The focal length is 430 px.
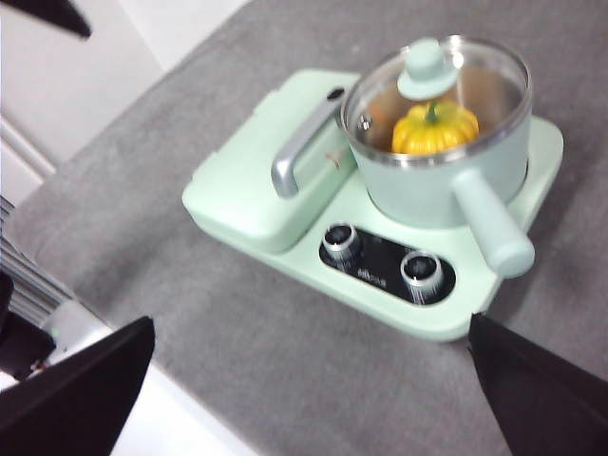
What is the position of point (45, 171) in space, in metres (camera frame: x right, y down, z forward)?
(-0.873, -0.181, 1.411)

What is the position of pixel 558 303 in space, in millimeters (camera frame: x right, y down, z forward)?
(212, 66, 370)

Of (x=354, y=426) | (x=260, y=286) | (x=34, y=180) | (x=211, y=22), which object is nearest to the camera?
(x=354, y=426)

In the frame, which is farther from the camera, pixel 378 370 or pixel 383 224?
pixel 383 224

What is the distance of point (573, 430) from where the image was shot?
80mm

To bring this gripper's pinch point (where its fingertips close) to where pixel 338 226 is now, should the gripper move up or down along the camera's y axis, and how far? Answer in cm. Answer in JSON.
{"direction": "up", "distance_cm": 3.0}

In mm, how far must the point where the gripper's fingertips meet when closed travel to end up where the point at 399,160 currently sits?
247

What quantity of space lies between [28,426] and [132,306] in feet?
1.637

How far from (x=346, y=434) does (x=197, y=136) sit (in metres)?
0.552

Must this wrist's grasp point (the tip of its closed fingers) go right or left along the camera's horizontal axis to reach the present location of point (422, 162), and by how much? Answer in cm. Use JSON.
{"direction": "right", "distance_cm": 8.6}

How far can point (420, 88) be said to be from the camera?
1.172 feet

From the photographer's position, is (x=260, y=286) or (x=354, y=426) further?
(x=260, y=286)

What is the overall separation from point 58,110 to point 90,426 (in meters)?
1.538

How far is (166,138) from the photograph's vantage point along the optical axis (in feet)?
2.527

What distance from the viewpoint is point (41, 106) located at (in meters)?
1.334

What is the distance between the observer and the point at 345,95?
16.10 inches

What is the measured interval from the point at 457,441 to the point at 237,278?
0.939 feet

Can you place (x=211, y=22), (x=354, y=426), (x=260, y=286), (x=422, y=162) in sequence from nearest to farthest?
(x=422, y=162)
(x=354, y=426)
(x=260, y=286)
(x=211, y=22)

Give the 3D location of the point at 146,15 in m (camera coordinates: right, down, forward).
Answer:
(-0.518, -0.664, 1.354)

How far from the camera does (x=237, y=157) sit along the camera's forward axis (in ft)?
1.660

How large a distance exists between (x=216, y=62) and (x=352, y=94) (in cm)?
58.3

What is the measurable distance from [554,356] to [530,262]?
21.3 cm

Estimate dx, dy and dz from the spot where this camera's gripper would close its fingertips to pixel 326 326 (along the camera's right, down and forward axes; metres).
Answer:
(0.014, 0.071, 0.307)

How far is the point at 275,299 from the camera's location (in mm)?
472

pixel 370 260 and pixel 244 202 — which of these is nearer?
pixel 370 260

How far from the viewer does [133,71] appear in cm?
148.8

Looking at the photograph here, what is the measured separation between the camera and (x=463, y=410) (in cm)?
34.4
